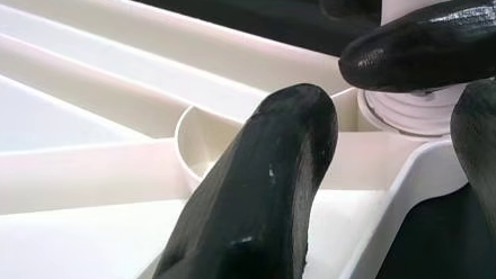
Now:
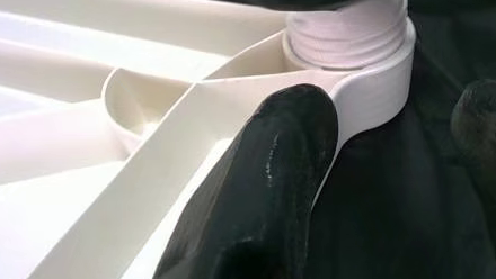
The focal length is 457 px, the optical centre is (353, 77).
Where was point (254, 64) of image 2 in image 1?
hidden
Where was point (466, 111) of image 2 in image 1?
on the gripper
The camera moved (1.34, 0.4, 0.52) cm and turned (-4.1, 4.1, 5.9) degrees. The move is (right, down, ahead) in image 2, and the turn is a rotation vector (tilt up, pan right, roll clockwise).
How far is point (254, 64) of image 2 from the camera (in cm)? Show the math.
In image 1: hidden, so can't triangulate
Depth by eye ~ 18.7 cm
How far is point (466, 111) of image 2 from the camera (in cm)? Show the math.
In image 1: it moves with the camera, so can't triangulate
Depth by eye ~ 9.1 cm
